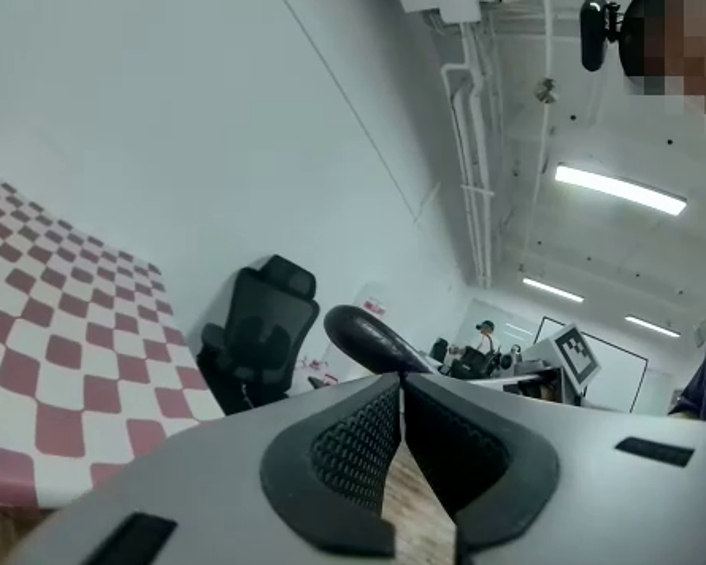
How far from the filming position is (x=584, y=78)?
0.987 meters

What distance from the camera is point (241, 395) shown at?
1243 mm

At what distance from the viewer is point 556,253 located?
330.4cm

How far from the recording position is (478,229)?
2890 millimetres

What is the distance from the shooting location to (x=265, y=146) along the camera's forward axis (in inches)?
46.77

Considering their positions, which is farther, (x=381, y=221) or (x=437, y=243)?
(x=437, y=243)

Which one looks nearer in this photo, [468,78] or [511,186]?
[468,78]

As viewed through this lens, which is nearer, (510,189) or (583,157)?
(583,157)

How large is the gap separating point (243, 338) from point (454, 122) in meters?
2.208

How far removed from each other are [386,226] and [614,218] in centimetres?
309.1

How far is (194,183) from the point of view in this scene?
103.2 centimetres

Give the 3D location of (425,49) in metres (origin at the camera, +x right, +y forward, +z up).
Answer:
(0.581, 1.551, 2.163)

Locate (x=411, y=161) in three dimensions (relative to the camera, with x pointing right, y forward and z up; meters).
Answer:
(0.523, 2.012, 1.139)

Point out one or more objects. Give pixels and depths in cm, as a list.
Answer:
- eggplant [372, 337]: 18.2 cm

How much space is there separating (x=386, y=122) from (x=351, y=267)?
1.221 metres

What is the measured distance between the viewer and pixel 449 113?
2135mm

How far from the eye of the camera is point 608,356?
9.143 ft

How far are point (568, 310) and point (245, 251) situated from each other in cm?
594.1
